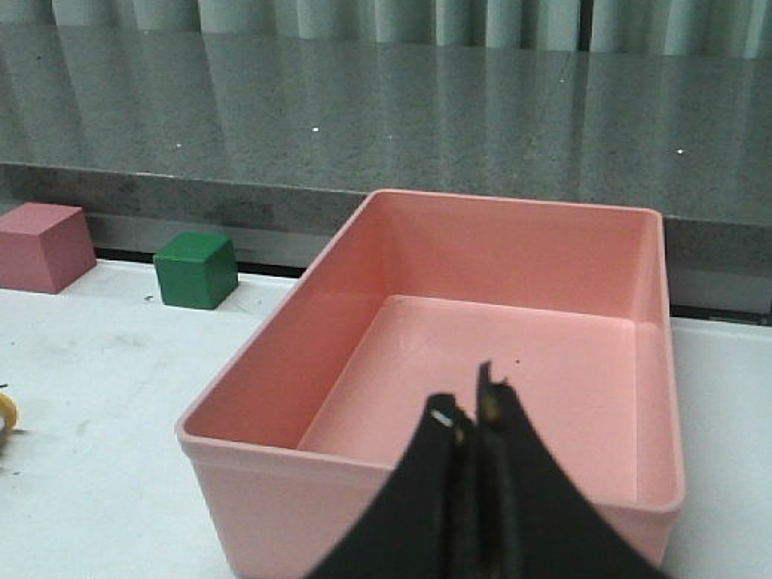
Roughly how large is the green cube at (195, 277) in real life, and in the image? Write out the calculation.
Real size ≈ 6.7 cm
Endpoints: (195, 232), (195, 307)
Size in pixels = 307 - 232 = 75 px
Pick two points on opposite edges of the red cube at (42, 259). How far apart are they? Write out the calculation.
Real size ≈ 8.1 cm
Endpoints: (42, 204), (42, 290)
Size in pixels = 290 - 204 = 86 px
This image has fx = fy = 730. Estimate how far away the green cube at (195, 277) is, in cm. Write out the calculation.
Distance = focal length · real size / size in pixels = 730 · 6.7 / 75 = 65.2 cm
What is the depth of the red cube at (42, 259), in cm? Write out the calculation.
Distance = focal length · real size / size in pixels = 730 · 8.1 / 86 = 68.8 cm
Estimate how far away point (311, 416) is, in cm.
49.9
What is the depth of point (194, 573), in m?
0.403
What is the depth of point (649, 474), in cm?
40.5
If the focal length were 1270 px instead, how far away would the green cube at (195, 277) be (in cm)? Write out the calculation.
Distance = focal length · real size / size in pixels = 1270 · 6.7 / 75 = 113.5 cm
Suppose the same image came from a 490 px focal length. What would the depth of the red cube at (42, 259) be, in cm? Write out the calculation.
Distance = focal length · real size / size in pixels = 490 · 8.1 / 86 = 46.2 cm
